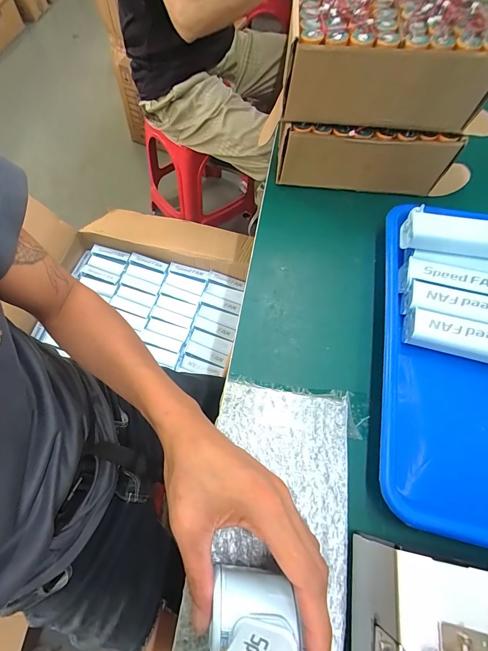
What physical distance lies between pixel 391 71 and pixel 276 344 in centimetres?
27.4

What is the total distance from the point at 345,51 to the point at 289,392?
0.317 meters

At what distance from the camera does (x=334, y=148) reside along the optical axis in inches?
15.44

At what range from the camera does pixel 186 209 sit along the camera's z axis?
3.994 ft

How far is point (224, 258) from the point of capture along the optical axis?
2.521ft

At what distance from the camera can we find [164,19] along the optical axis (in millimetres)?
640

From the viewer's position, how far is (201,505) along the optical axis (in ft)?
0.704

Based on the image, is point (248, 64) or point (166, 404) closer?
point (166, 404)

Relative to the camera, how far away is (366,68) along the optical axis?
1.070 ft

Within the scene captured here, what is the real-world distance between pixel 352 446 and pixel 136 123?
1.719 m

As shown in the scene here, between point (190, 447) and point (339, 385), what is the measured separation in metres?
0.165

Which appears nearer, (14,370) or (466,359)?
(14,370)

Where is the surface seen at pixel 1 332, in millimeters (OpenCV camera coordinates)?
(-206, 7, 248)

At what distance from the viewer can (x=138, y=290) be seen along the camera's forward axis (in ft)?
2.540

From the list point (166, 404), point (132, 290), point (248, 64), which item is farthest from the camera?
point (248, 64)

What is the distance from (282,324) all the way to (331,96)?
9.43 inches

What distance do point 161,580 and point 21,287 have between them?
441 millimetres

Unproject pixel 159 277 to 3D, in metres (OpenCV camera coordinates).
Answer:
(-0.217, -0.120, 0.797)

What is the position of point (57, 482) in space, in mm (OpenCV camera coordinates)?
(-207, 175, 326)

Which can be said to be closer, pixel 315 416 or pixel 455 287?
pixel 315 416

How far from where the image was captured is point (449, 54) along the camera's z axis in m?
0.317

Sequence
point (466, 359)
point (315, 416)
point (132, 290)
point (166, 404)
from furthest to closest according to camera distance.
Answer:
point (132, 290) > point (466, 359) > point (315, 416) > point (166, 404)

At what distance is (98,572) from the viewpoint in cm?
40.2
